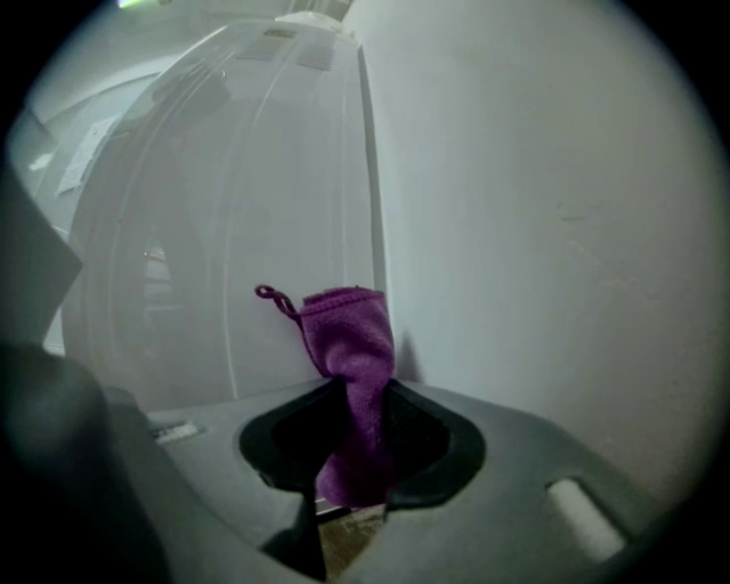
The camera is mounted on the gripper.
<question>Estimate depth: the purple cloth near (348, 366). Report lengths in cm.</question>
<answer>9.7 centimetres</answer>
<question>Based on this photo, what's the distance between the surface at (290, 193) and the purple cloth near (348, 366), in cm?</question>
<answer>13.0 centimetres</answer>
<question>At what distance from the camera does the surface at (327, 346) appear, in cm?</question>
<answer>10.2 centimetres</answer>
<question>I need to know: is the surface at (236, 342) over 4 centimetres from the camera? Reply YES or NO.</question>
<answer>YES</answer>
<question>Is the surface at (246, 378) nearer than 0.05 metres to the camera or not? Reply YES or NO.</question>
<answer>NO</answer>
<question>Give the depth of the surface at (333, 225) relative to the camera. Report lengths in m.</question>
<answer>0.131 metres</answer>
